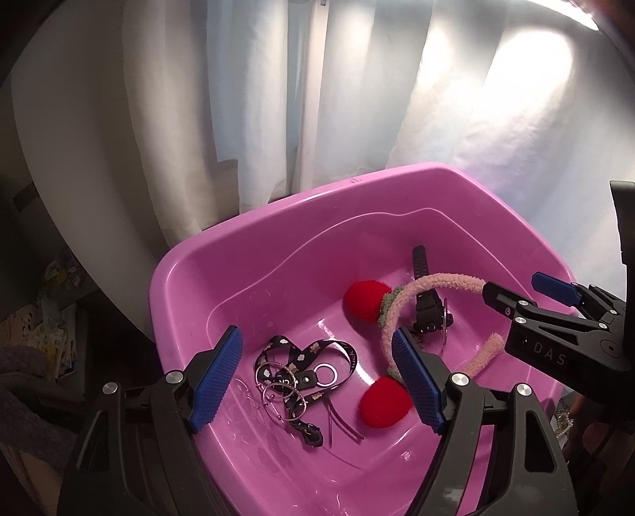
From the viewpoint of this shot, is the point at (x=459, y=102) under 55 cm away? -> yep
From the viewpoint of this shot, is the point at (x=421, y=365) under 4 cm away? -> nope
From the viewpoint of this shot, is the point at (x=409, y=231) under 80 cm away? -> yep
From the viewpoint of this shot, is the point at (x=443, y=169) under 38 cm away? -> yep
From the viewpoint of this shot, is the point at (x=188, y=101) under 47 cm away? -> yep
